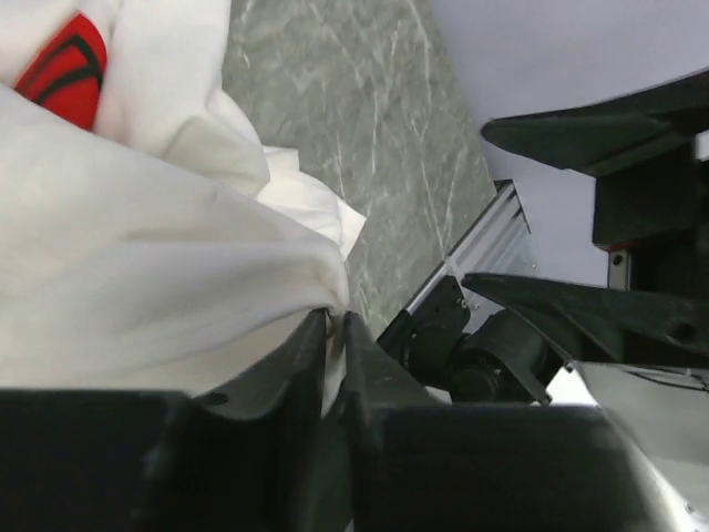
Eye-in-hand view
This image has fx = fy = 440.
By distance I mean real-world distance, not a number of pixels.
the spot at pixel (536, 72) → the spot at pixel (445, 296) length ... 10.9 inches
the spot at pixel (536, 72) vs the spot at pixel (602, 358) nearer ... the spot at pixel (602, 358)
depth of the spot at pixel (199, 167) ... 10.2 inches
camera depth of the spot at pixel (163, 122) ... 9.1 inches
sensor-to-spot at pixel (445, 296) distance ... 19.9 inches
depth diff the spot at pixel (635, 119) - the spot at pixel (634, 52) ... -9.8 inches
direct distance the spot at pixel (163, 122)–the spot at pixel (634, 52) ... 17.8 inches
